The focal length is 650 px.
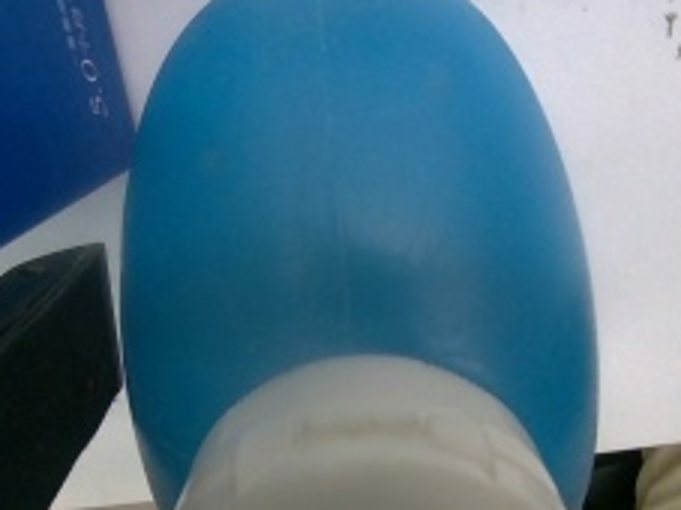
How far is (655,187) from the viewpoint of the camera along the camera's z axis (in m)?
0.232

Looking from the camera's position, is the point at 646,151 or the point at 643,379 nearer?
the point at 646,151

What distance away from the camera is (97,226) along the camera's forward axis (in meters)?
0.232

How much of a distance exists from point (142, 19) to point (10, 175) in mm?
94

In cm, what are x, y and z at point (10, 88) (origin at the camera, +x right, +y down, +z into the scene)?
(-7.2, -3.6, 13.9)

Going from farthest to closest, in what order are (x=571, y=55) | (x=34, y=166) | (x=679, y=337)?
1. (x=679, y=337)
2. (x=571, y=55)
3. (x=34, y=166)

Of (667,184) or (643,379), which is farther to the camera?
(643,379)

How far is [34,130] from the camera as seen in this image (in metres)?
0.148

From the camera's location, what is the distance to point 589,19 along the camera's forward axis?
21.2cm

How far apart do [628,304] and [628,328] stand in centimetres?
1.1

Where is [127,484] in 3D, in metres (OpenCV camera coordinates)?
(-0.089, 0.096, 0.274)

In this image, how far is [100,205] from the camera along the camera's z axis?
230mm

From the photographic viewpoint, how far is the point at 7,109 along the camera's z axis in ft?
0.451

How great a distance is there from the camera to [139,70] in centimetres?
21.3

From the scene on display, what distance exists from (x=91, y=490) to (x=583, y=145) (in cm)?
23.9

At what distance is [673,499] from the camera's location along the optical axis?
472mm

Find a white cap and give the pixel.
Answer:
(370, 490)

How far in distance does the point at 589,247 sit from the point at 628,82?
0.060 m
